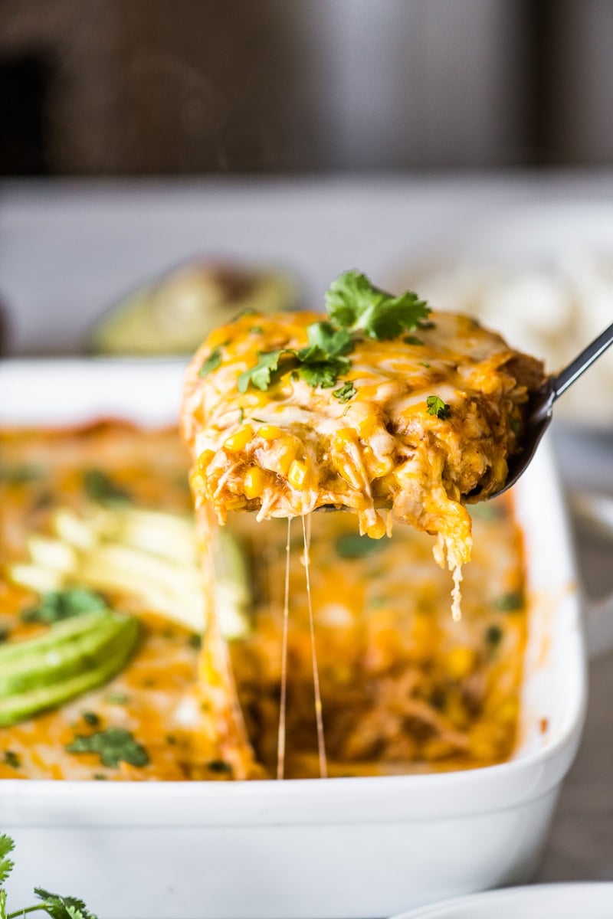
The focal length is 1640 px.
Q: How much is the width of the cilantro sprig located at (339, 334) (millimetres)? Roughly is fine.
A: The true width of the cilantro sprig located at (339, 334) is 28 millimeters.
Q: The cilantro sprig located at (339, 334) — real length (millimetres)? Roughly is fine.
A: Measured end to end, the cilantro sprig located at (339, 334) is approximately 53 millimeters.
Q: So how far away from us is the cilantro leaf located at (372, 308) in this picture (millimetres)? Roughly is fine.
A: The cilantro leaf located at (372, 308) has a depth from the camera of 445 millimeters.
